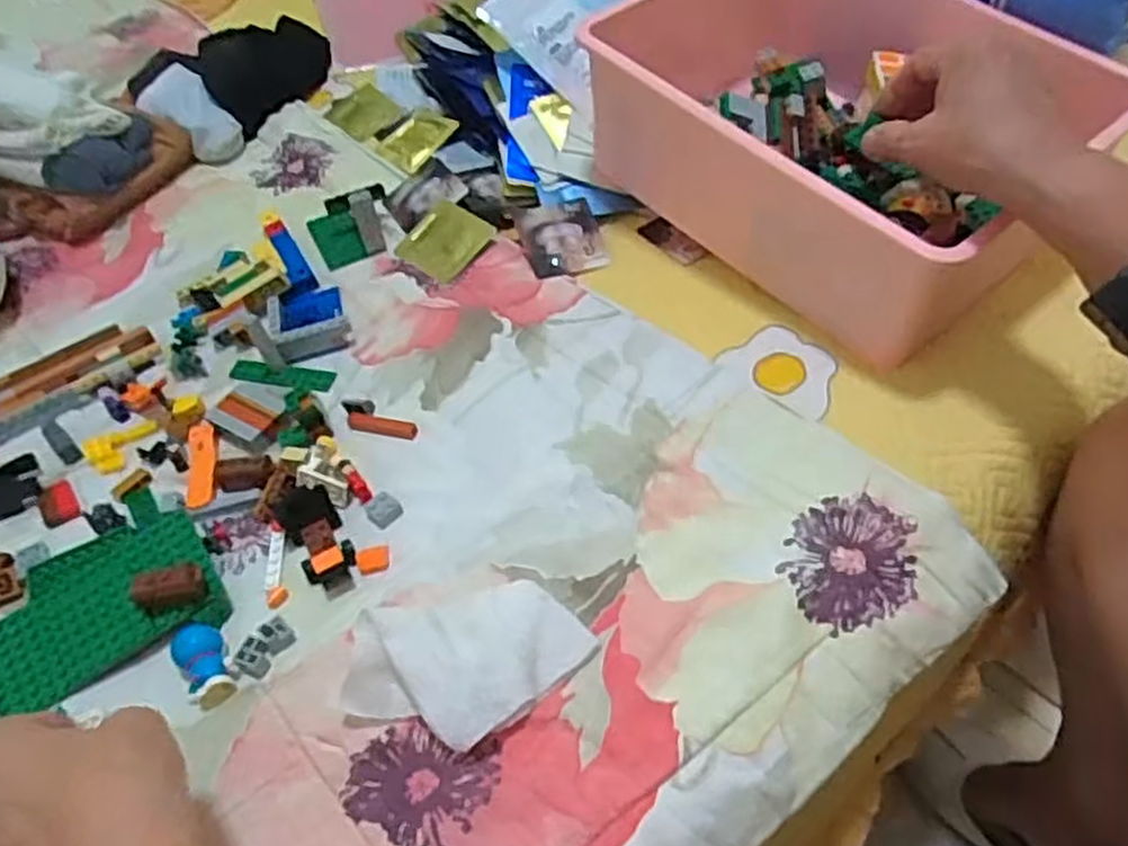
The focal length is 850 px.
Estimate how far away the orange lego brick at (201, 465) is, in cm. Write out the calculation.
Edges: (202, 420), (200, 510)
Physical size ~ 5.7 cm
Apparent size = sqrt((202 - 200)**2 + (510 - 420)**2) = 90 px
Depth = focal length * physical size / apparent size = 850 * 5.7 / 90 = 53.8 cm
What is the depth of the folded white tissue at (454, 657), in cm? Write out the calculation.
Edges: (344, 691), (597, 647)
Physical size ~ 12.7 cm
Apparent size = sqrt((597 - 344)**2 + (691 - 647)**2) = 257 px
Depth = focal length * physical size / apparent size = 850 * 12.7 / 257 = 42.0 cm
